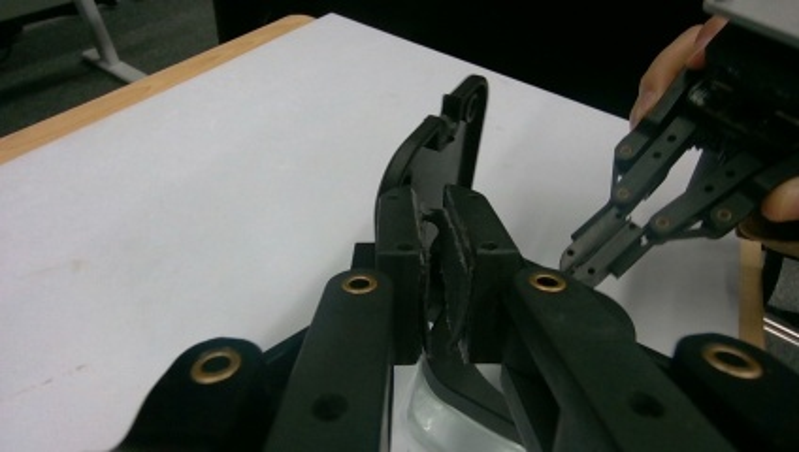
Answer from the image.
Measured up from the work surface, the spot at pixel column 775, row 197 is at 127mm.
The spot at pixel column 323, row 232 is 0mm above the work surface.
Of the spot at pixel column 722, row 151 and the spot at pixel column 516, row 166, the spot at pixel column 516, row 166 is lower.
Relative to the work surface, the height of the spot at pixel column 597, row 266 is 81mm.
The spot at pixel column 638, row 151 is 119mm above the work surface.
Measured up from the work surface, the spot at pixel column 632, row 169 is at 113mm.
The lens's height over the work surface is 225mm.
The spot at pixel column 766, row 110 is 150mm above the work surface.
